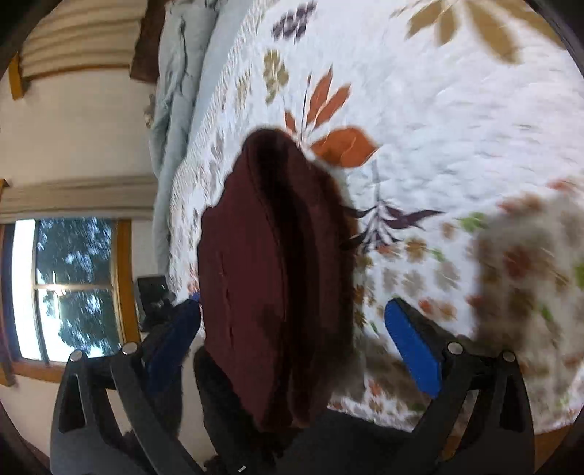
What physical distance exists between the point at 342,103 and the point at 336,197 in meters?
0.063

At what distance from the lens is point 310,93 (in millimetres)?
152

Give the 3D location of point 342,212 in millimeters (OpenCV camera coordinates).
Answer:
(29, -17, 131)

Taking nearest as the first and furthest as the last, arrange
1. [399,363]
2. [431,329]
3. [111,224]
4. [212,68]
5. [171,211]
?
1. [431,329]
2. [399,363]
3. [212,68]
4. [171,211]
5. [111,224]

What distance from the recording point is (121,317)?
134.0 cm

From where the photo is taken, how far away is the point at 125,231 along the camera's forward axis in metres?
1.493

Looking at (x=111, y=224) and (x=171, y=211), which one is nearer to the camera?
(x=171, y=211)

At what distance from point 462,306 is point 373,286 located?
0.169ft

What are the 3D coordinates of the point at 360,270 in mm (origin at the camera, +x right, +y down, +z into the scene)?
(38, 17, 122)

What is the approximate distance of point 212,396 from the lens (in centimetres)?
44.6

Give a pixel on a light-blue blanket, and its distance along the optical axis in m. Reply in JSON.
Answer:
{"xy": [179, 91], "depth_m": 0.828}

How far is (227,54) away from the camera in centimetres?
48.3

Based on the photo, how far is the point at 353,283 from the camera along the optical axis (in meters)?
0.126

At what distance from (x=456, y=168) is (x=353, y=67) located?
0.096 meters

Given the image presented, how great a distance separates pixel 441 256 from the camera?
0.080m

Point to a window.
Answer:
(73, 285)

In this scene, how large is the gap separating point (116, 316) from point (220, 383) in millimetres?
1519

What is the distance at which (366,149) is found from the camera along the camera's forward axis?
11.0cm

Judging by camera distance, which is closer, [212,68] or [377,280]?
[377,280]
